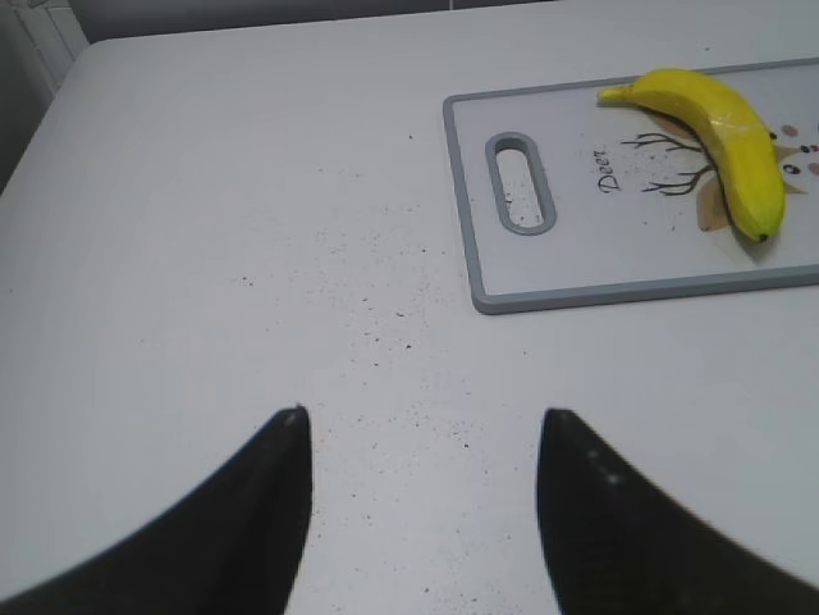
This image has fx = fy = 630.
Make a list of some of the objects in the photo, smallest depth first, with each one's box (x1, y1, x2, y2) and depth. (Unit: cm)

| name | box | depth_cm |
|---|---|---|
| yellow banana | [598, 68, 784, 241] | 42.9 |
| gray cutting board | [444, 59, 819, 314] | 44.3 |

